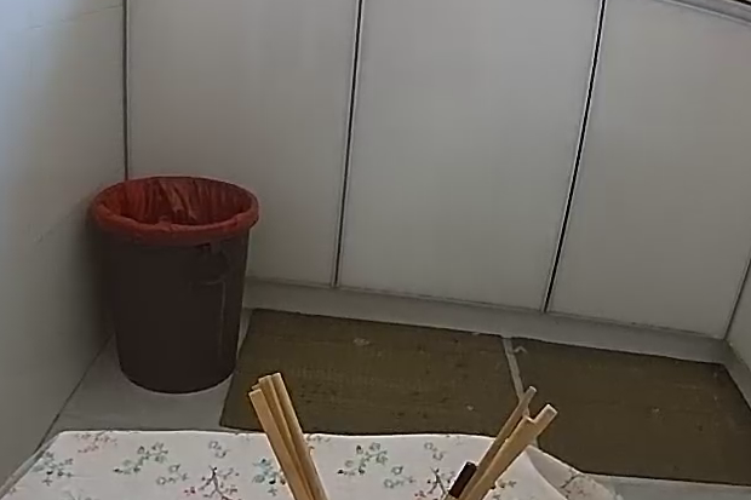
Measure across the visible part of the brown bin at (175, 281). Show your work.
Physical size: about 37.5 cm
Opposite edges: (173, 176), (173, 394)
Size in pixels = 394 - 176 = 218 px
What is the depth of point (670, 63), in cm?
107.3
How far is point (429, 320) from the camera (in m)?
1.426
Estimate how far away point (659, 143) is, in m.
1.150
